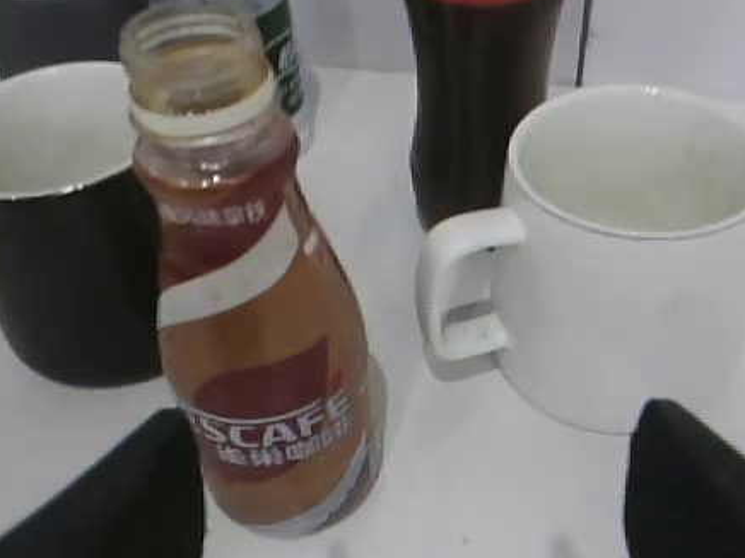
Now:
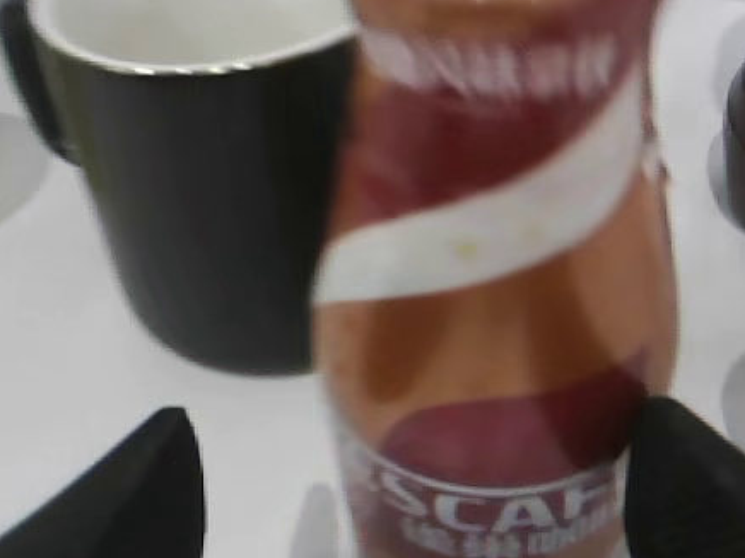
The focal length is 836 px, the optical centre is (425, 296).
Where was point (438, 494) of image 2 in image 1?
[229, 426]
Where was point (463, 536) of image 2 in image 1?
[249, 451]
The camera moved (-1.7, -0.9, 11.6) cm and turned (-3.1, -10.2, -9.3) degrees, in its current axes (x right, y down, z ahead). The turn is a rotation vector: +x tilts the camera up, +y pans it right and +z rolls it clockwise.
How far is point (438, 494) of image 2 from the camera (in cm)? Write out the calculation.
In image 1: (229, 426)
Lens distortion: small
Without the rotation = (229, 426) rotated by (3.1, 10.2, 9.3) degrees = (367, 357)
Parallax in y = 357 - 494 = -137 px
Pixels from centre = 357 - 296 = 61 px
Depth = (focal length * move down - pixels from centre * move ahead) / parallax = (836 * (-0.9) - 61 * 11.6) / (-137) = (-752.4 - 707.6) / (-137) = -1460 / (-137) = 10.7 cm
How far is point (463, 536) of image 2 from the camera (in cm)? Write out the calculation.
In image 1: (249, 451)
Lens distortion: small
Without the rotation = (249, 451) rotated by (3.1, 10.2, 9.3) degrees = (382, 384)
Parallax in y = 384 - 536 = -152 px
Pixels from centre = 384 - 296 = 88 px
Depth = (focal length * move down - pixels from centre * move ahead) / parallax = (836 * (-0.9) - 88 * 11.6) / (-152) = (-752.4 - 1020.8) / (-152) = -1773.2 / (-152) = 11.7 cm
